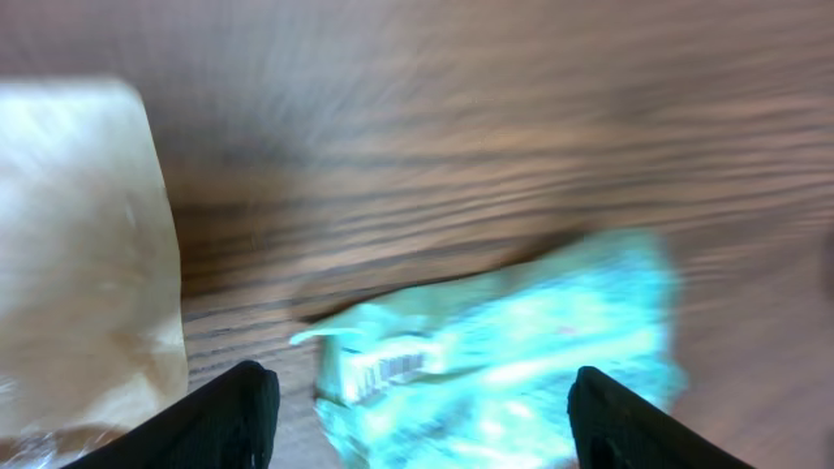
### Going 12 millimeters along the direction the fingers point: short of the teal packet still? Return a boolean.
True

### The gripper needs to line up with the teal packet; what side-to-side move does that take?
Right by 11 millimeters

